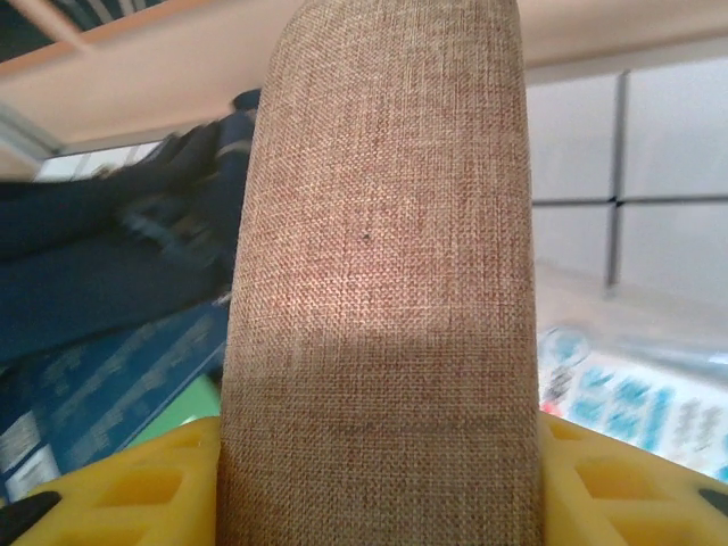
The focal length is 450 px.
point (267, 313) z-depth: 7.6 centimeters.
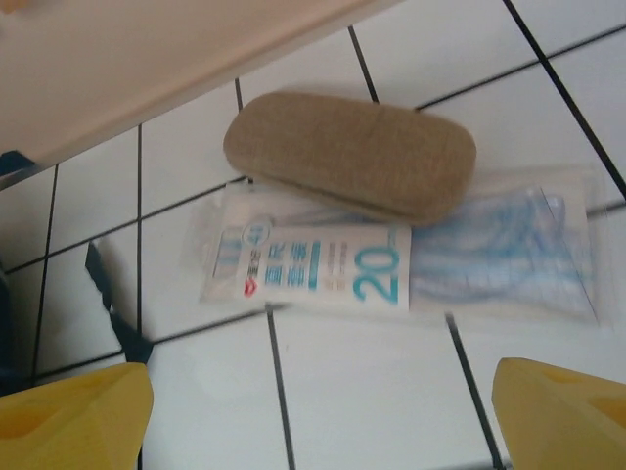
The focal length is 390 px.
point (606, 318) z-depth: 17.5 centimeters.
